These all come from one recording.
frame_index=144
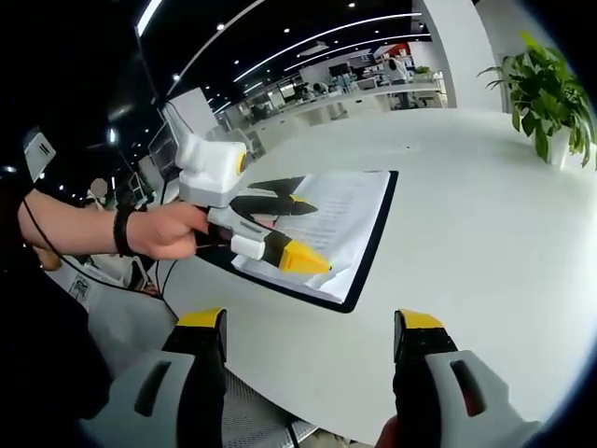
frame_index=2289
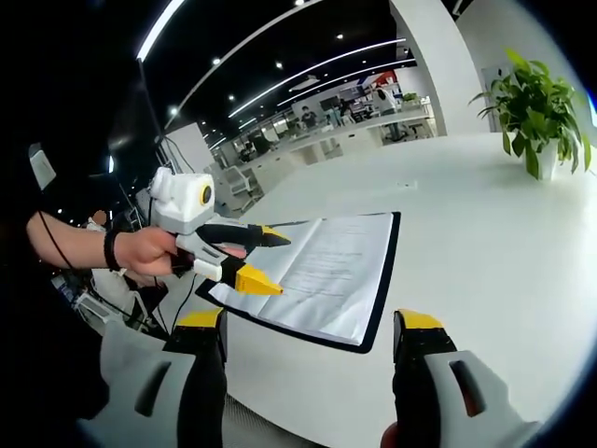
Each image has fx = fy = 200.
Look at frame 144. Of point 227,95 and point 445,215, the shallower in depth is point 445,215.
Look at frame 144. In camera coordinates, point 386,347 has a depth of 0.157 m.
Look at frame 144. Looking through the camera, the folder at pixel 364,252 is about 0.258 m away.
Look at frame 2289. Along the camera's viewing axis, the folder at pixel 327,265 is 0.356 m out.
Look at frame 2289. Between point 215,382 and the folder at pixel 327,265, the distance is 0.316 m.
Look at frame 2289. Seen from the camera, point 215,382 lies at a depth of 0.049 m.
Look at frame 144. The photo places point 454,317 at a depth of 0.144 m.
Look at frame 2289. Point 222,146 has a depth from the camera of 4.504 m.
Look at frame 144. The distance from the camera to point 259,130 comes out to 2.783 m.
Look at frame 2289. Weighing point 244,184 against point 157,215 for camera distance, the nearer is point 157,215.
